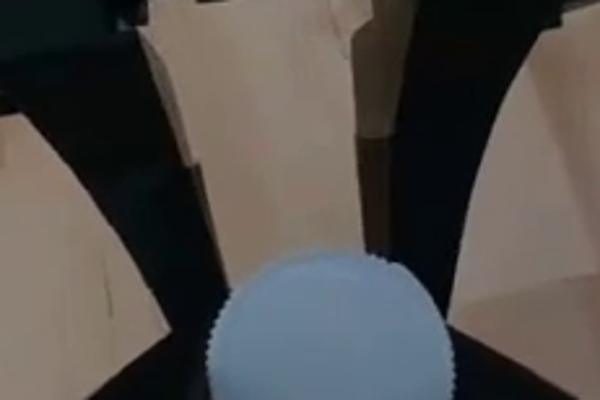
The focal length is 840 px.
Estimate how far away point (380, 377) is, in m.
0.086
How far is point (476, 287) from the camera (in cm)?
24.4
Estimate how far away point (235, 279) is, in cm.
25.8
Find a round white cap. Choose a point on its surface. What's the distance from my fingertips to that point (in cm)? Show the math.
Where the fingertips would meet: pixel (331, 370), depth: about 11.0 cm
Round white cap: pixel (331, 354), depth: about 8.7 cm
Forward = object depth - fingertip depth = 8.7 - 11.0 = -2.3 cm
Right of the fingertips: about -0.2 cm
Down from the fingertips: about -0.5 cm
Straight-line distance = sqrt(forward^2 + right^2 + down^2) = sqrt((-2.3)^2 + (-0.2)^2 + (-0.5)^2) = 2.4 cm
